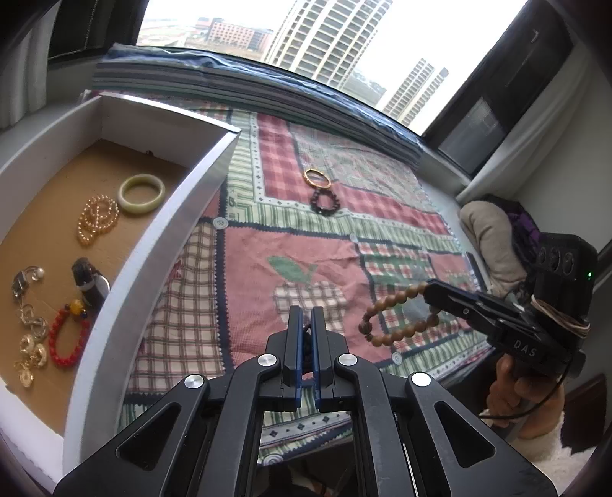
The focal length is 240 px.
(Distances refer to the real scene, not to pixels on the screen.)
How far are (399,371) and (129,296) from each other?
362 millimetres

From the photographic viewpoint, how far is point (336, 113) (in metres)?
0.65

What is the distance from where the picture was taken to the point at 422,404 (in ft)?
0.17

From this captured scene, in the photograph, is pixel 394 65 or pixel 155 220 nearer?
pixel 155 220

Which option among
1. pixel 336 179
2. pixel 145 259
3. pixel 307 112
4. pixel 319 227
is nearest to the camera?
pixel 145 259

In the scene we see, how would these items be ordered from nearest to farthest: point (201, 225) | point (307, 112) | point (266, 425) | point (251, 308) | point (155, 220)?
point (155, 220) → point (266, 425) → point (251, 308) → point (201, 225) → point (307, 112)

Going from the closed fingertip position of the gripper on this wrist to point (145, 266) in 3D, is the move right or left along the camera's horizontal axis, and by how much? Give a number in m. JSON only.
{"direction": "left", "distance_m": 0.129}

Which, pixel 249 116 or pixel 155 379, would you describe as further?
pixel 249 116

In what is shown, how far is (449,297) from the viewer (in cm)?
16.0

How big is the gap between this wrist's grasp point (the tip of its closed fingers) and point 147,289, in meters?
0.16

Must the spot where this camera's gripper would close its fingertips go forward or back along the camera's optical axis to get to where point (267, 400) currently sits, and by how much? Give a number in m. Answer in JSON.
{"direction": "back", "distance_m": 0.063}

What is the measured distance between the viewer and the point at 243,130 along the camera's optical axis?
50.1cm

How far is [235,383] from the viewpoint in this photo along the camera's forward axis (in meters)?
0.07

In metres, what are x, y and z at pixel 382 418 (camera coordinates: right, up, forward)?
(0.022, -0.045, 0.051)

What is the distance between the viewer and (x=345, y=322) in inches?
12.99

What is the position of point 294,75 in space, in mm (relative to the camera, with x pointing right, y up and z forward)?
(-31, 580, 614)

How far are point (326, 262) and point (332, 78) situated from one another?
2.400ft

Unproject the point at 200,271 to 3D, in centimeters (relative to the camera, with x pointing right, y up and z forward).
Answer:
(-13.1, -2.3, 27.8)

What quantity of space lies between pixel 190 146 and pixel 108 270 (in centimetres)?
23.5

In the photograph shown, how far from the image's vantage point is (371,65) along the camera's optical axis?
2.159ft

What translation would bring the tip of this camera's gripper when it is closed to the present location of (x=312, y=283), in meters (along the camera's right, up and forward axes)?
(0.013, -0.010, 0.215)

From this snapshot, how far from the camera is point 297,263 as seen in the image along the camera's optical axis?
0.35 m

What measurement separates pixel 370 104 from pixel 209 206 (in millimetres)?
821

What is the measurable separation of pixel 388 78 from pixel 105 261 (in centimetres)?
104.1

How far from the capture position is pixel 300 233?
15.61 inches

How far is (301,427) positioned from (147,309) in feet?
0.70

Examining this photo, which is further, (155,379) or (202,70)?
(202,70)
